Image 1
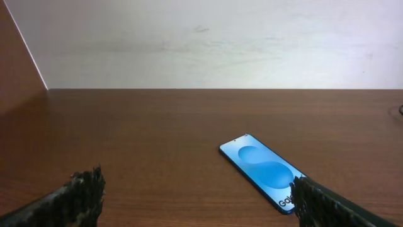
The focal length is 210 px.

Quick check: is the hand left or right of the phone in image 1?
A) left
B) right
A

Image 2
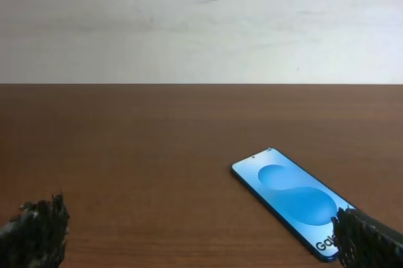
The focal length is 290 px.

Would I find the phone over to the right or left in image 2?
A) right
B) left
A

